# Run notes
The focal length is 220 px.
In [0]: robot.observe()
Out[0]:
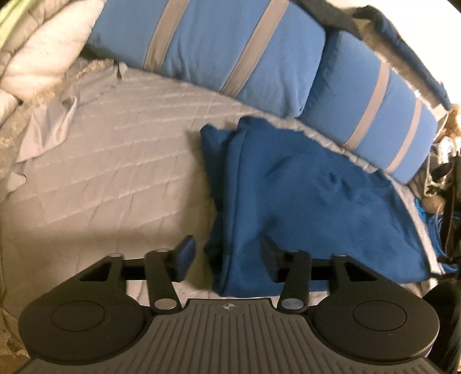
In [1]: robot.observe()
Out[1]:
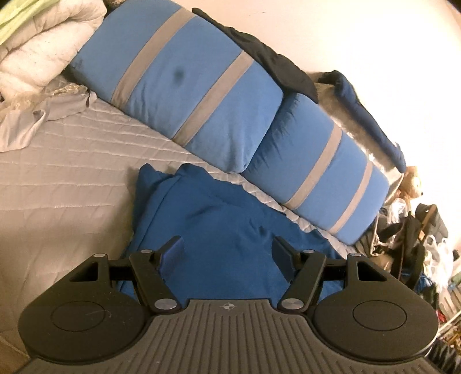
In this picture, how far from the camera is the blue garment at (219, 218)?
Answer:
0.385 metres
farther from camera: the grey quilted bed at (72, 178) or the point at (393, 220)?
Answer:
The point at (393, 220)
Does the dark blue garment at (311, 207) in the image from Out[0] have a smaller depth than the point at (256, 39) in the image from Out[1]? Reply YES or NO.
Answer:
YES
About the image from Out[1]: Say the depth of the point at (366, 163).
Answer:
0.684 metres
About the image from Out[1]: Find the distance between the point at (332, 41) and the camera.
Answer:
0.707 metres
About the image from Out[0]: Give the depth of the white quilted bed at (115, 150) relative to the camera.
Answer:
0.263 metres
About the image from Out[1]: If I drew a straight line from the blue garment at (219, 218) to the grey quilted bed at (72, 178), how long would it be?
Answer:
0.260 metres
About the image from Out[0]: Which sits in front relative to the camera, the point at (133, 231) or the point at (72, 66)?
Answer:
The point at (133, 231)
